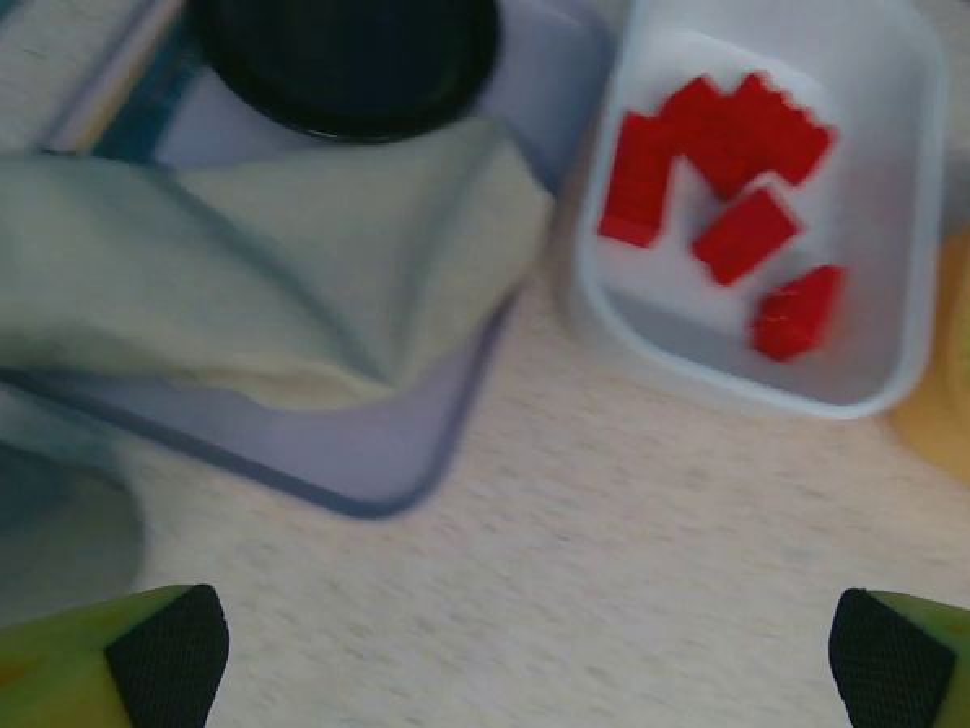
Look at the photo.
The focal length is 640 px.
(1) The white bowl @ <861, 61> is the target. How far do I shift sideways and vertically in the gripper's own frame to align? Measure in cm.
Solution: In the end effector's frame, pointing the fingers straight at the white bowl @ <861, 61> calls for a shift of 18 cm to the right and 8 cm up.
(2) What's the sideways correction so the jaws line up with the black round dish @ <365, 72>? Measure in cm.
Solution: 8 cm to the left to line up with the black round dish @ <365, 72>.
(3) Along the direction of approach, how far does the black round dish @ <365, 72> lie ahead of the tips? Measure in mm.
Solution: Around 285 mm forward.
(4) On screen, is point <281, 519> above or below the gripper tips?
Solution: Point <281, 519> appears above the gripper tips in the shot.
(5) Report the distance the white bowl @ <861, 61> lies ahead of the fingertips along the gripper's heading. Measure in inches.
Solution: 13 in along the approach axis.
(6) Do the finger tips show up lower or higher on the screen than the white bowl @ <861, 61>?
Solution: The finger tips are lower in the image.
